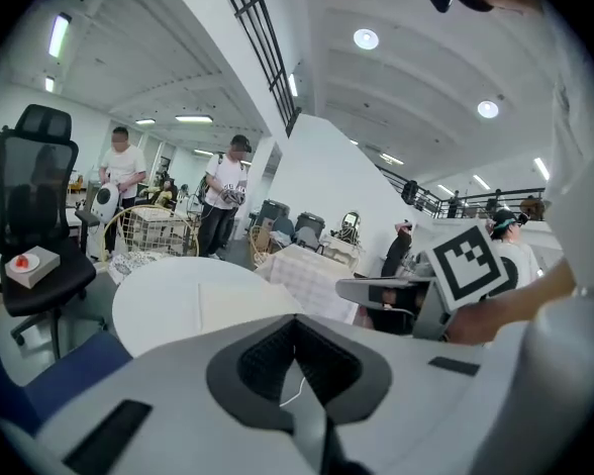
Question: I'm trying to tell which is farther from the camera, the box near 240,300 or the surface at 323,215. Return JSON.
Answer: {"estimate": "surface at 323,215"}

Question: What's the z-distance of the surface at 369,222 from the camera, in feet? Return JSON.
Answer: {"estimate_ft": 11.9}

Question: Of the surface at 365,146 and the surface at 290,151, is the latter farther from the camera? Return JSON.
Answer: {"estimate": false}

